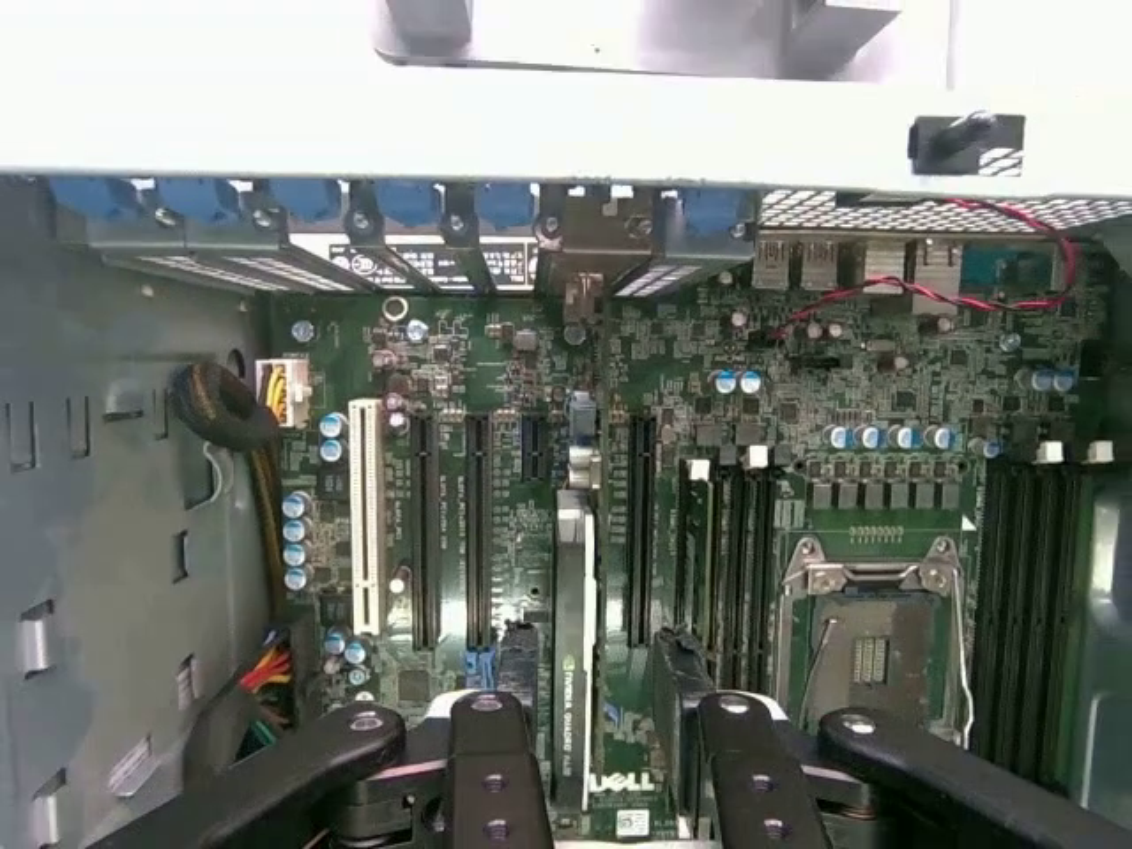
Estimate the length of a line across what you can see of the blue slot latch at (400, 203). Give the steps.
Real span ≈ 1.2 cm
Opposite edges: (379, 203), (439, 203)
Span in pixels = 439 − 379 = 60 px
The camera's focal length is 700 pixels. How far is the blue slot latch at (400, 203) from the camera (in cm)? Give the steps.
Depth = focal length × real span / span in pixels = 700 × 1.2 / 60 = 14.0 cm
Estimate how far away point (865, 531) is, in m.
0.275
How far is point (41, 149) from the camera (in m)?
0.104
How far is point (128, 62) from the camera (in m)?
0.104
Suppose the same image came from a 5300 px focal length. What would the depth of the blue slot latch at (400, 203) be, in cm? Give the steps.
Depth = focal length × real span / span in pixels = 5300 × 1.2 / 60 = 106.0 cm
